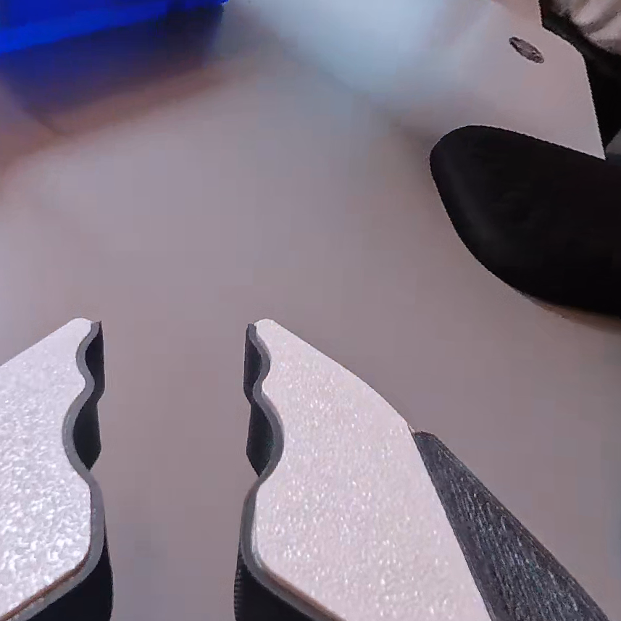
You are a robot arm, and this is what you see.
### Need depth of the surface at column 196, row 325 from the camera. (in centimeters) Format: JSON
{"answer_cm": 22.1}

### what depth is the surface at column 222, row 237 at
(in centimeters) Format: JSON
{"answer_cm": 25.8}

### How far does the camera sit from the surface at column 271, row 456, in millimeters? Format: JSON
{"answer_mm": 93}

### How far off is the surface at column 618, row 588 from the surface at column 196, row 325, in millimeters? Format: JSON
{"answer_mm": 189}

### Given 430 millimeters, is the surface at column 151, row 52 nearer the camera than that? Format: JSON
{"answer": true}

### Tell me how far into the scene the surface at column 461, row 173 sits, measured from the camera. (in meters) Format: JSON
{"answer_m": 0.363}

